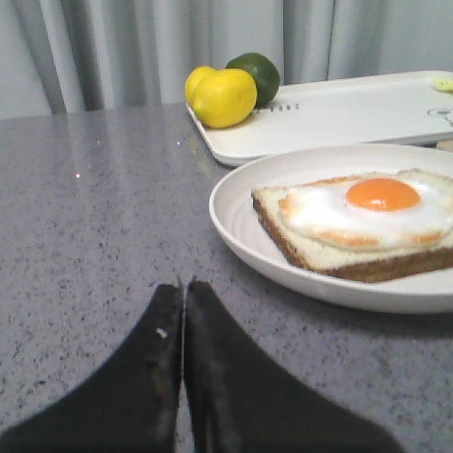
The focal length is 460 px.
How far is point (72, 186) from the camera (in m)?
0.42
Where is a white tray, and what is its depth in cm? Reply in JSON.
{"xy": [394, 108], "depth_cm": 57.0}
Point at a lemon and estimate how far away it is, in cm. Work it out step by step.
Position in the image: (224, 99)
Endpoints: (193, 98), (256, 98)
Apparent size = 256 - 193 = 63 px
Real size ~ 7.3 cm
Distance from the camera = focal length * real size / apparent size = 460 * 7.3 / 63 = 53.3 cm
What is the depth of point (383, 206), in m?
0.27
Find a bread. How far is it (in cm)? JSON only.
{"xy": [308, 254], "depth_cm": 25.0}
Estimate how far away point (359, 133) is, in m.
0.50
